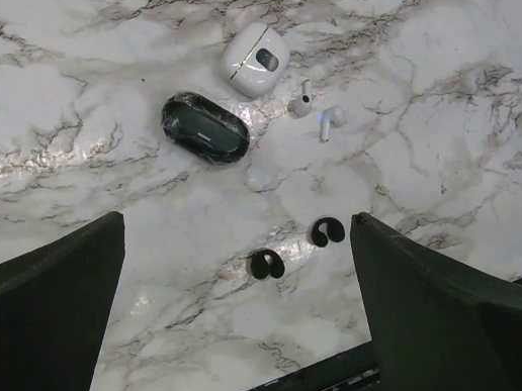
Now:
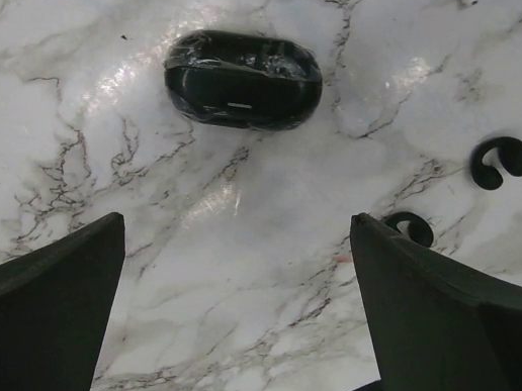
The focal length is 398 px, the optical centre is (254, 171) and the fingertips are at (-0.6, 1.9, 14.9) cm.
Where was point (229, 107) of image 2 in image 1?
[198, 135]
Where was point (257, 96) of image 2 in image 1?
[216, 135]
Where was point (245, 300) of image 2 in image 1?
[140, 293]
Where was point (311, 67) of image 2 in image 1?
[247, 134]
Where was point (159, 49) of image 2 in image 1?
[161, 95]
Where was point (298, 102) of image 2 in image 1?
[234, 150]
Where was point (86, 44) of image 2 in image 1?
[117, 73]
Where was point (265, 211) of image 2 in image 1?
[183, 222]
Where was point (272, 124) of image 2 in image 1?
[217, 155]
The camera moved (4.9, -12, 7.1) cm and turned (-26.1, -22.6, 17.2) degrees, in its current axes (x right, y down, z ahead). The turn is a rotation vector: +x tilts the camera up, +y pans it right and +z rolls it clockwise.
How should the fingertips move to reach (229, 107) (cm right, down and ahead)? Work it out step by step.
Match in image 1: (198, 135)
Lens distortion: small
With the camera's turn undone = (198, 135) rotated by (26.1, 22.6, -17.2) degrees = (320, -76)
Shift in y = -76 - 107 = -183 px
Pixels from centre = -76 - 171 = -247 px
Depth = (focal length * move down - pixels from centre * move ahead) / shift = (398 * (-12) - (-247) * 7.1) / (-183) = (-4776 - (-1753.7)) / (-183) = -3022.3 / (-183) = 16.5 cm
Right of the camera = (x - centre x) * depth / focal length = (229 - 254) * 16.5 / 398 = -1.0 cm
Down from the camera = (y - centre y) * depth / focal length = (107 - 171) * 16.5 / 398 = -2.7 cm
From the fingertips = (right, down, depth) - fingertips = (-1.0, -2.7, 16.5) - (-0.6, 1.9, 14.9) = (-0.4, -4.6, 1.6) cm
Between the fingers? no
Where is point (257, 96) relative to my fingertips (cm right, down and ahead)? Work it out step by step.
Match in image 1: (216, 135)
Lens distortion: small
With the camera's turn undone = (216, 135) rotated by (26.1, 22.6, -17.2) degrees = (341, -86)
Shift in y = -86 - 96 = -182 px
Pixels from centre = -86 - 171 = -257 px
Depth = (focal length * move down - pixels from centre * move ahead) / shift = (398 * (-12) - (-257) * 7.1) / (-182) = (-4776 - (-1824.7)) / (-182) = -2951.3 / (-182) = 16.2 cm
Right of the camera = (x - centre x) * depth / focal length = (257 - 254) * 16.2 / 398 = 0.1 cm
Down from the camera = (y - centre y) * depth / focal length = (96 - 171) * 16.2 / 398 = -3.1 cm
From the fingertips = (right, down, depth) - fingertips = (0.1, -3.1, 16.2) - (-0.6, 1.9, 14.9) = (0.7, -5.0, 1.3) cm
Between the fingers? no
